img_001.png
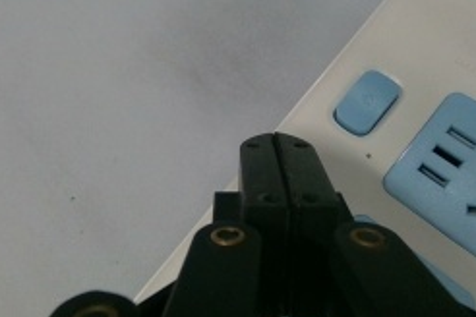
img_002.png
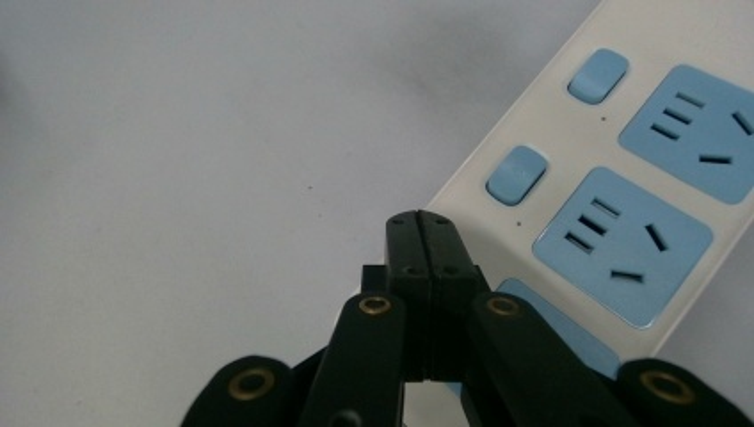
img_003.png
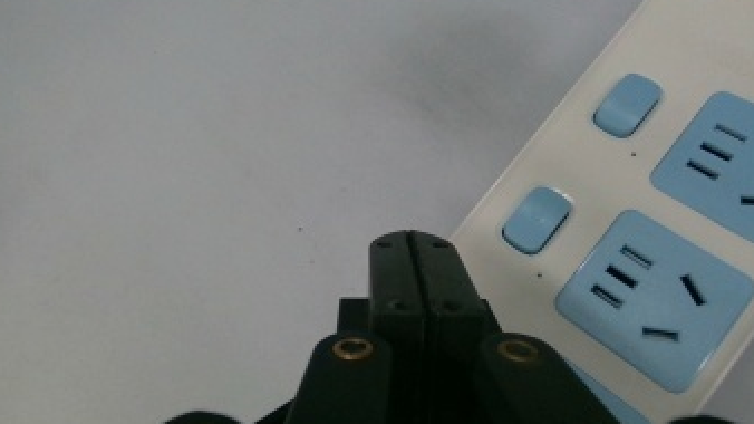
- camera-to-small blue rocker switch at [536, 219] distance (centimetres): 12.9
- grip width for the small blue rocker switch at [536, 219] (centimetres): 1.2
